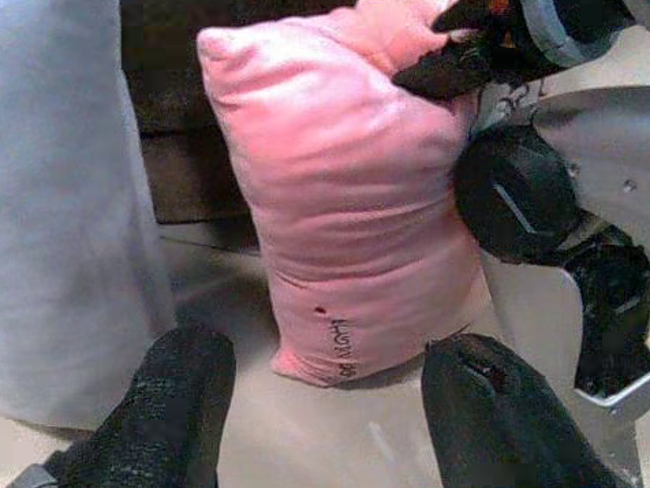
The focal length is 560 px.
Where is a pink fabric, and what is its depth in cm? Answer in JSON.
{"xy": [343, 159], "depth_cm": 37.2}
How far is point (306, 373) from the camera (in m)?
0.599
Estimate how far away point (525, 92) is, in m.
0.380
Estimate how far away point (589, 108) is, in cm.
30.8
